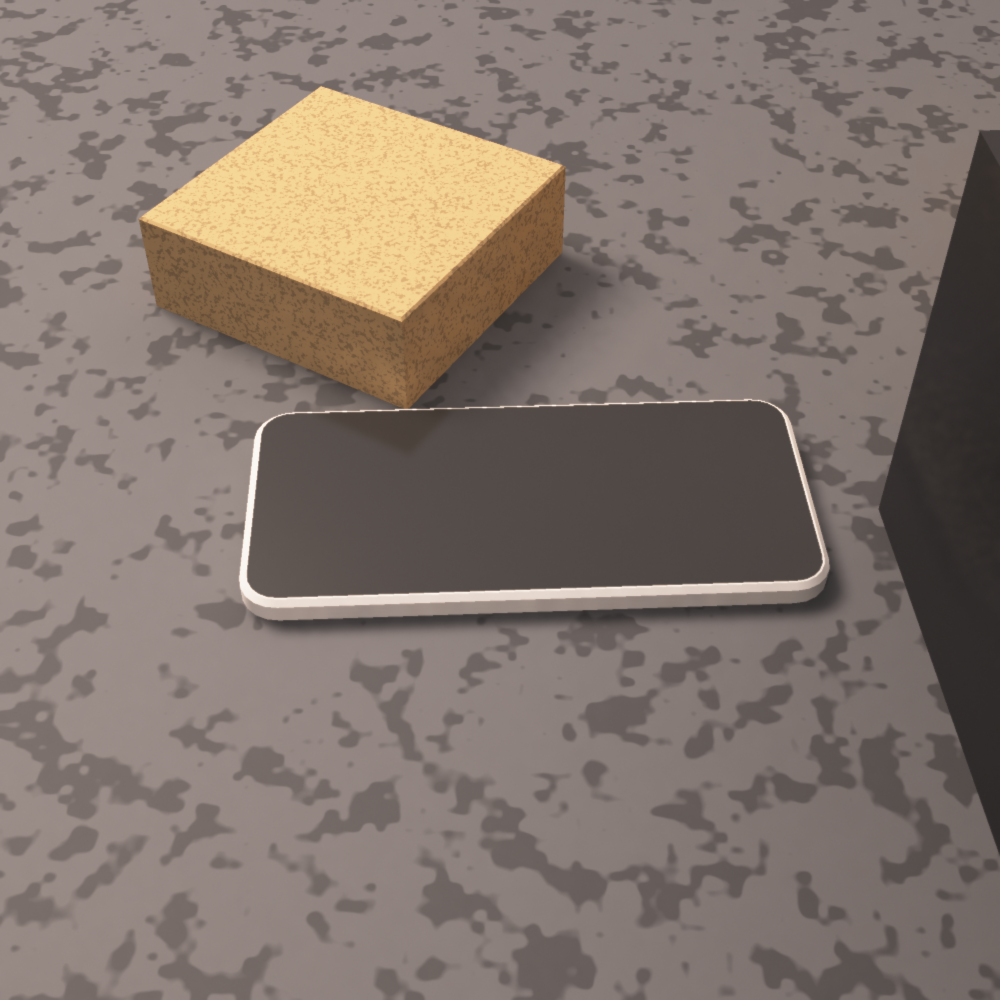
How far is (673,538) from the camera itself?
15.19 inches

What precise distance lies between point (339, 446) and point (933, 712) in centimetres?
17.6

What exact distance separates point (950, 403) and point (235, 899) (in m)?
0.202

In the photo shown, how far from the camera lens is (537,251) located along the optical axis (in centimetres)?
47.3

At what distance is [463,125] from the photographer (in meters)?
0.550

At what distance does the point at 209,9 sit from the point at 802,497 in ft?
1.205

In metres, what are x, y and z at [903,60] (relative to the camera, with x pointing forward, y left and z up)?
(0.586, -0.164, 0.179)

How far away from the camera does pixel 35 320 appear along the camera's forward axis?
46.5 centimetres

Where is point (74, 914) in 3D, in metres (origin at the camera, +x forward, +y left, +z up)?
(0.317, 0.093, -0.091)

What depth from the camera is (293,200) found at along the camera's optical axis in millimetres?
452

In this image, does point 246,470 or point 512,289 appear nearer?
point 246,470

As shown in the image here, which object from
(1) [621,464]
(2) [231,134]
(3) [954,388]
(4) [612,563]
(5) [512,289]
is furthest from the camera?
(2) [231,134]

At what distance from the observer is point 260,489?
399mm

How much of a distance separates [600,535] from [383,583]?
0.196 feet

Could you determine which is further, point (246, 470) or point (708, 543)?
point (246, 470)

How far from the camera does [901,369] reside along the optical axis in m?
0.449

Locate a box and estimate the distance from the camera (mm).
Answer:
(357, 242), 436 mm

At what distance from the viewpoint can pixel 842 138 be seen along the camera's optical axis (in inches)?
21.42
